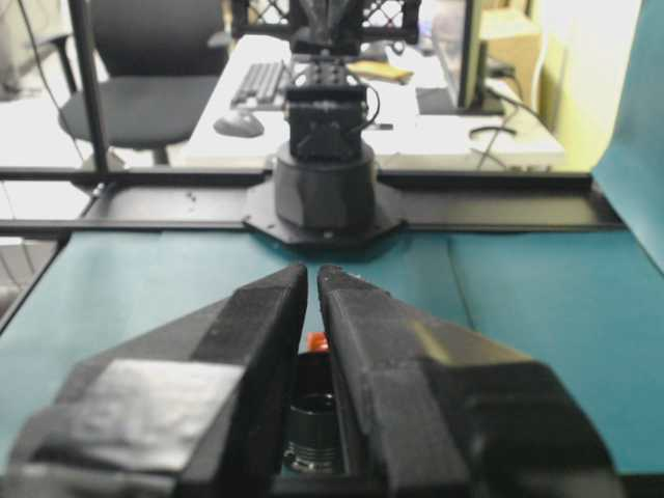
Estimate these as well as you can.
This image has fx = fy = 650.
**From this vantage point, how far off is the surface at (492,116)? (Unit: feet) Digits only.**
4.2

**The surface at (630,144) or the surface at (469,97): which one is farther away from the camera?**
surface at (469,97)

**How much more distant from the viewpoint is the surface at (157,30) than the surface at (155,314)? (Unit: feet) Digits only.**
4.8

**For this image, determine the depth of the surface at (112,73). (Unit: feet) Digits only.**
7.2

